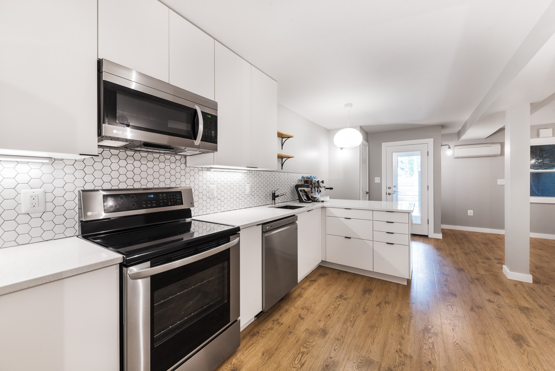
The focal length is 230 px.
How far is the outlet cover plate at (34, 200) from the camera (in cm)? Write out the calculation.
Edges: (33, 188), (33, 212)
Real size ≈ 12.5 cm
Apparent size = 212 - 188 = 24 px
Distance from the camera = focal length · real size / apparent size = 230 · 12.5 / 24 = 119.8 cm
